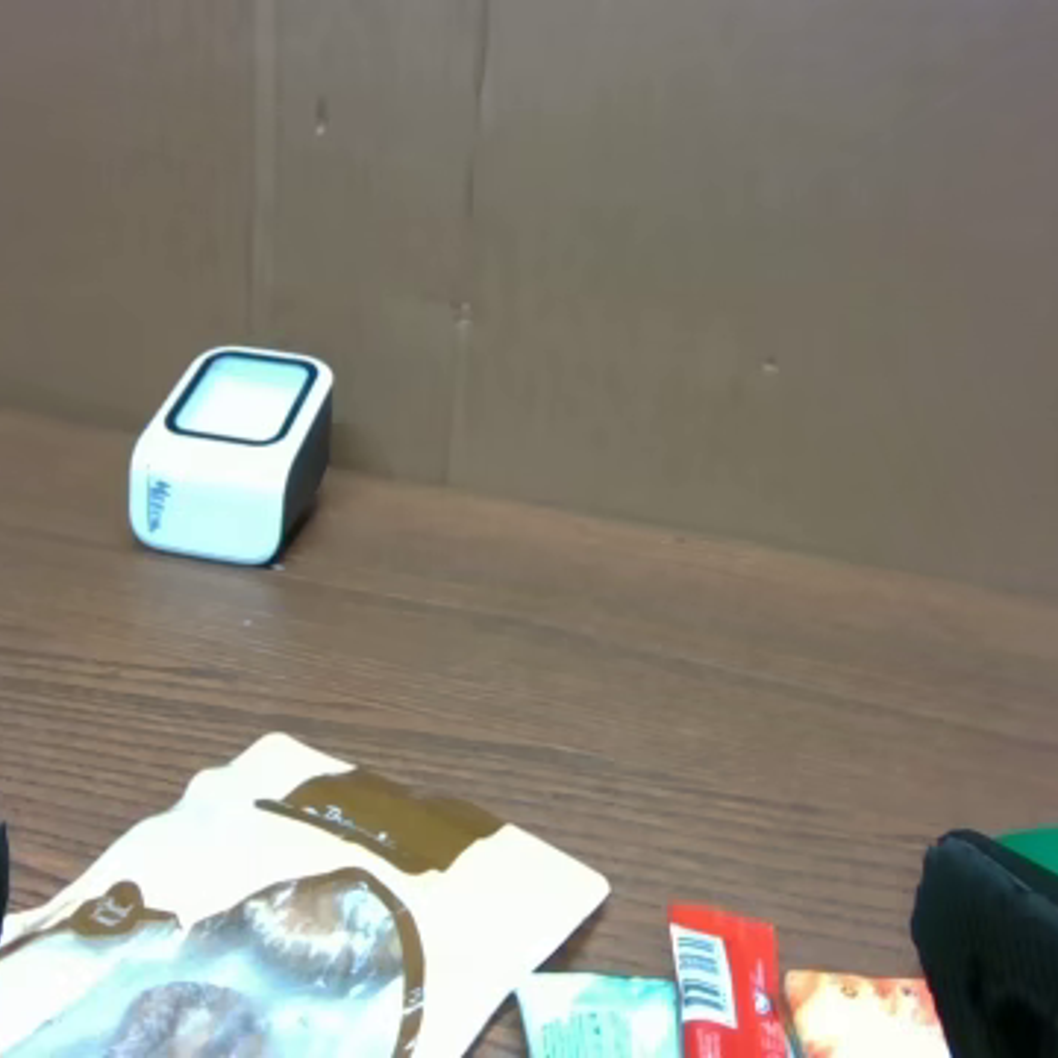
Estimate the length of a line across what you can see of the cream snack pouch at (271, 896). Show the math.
True size ≈ 17.7 cm
Edges: (60, 896), (603, 896)
Size in the image = 603 - 60 = 543 px
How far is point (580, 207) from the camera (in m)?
0.562
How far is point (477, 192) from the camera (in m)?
0.574
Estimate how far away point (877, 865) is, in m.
0.357
